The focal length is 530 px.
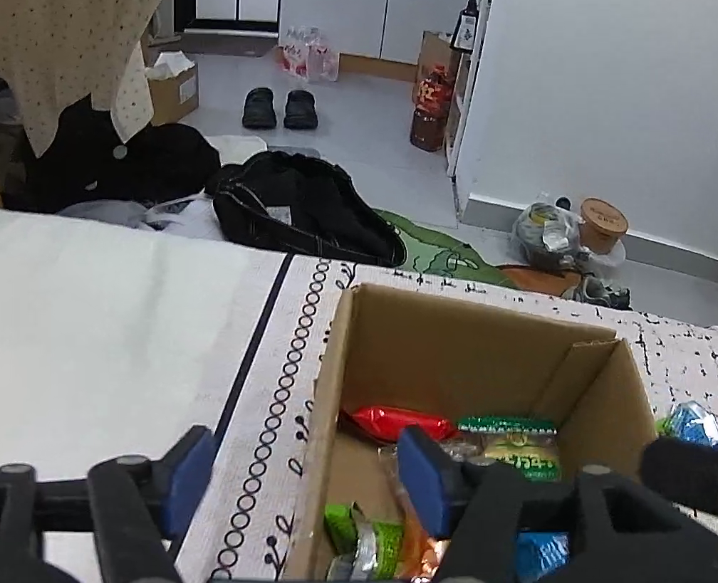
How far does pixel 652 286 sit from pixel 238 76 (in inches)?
72.02

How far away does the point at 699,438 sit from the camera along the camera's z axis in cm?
31.0

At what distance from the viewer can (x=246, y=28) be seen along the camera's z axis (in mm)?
2709

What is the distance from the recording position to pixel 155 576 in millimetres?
59

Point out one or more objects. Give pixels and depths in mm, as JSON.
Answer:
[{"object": "black bag", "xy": [307, 213], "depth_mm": 995}]

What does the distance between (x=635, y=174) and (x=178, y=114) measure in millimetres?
1472

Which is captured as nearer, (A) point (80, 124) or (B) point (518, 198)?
(A) point (80, 124)

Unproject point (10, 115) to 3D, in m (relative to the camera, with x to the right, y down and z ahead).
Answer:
(-0.902, -0.477, 1.120)

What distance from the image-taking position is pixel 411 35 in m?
2.221

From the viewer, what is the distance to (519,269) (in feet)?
4.186

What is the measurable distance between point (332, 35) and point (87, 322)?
7.435 ft

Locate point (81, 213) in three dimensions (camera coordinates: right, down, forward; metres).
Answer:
(-0.629, -0.184, 1.087)

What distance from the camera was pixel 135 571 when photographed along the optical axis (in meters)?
0.059

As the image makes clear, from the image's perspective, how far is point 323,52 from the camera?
211.7cm

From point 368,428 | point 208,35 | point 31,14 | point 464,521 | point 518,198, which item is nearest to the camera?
point 464,521

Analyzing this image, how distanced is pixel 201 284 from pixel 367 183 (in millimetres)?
1184

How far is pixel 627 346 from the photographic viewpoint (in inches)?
10.04

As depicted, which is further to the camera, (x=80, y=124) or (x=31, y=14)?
(x=80, y=124)
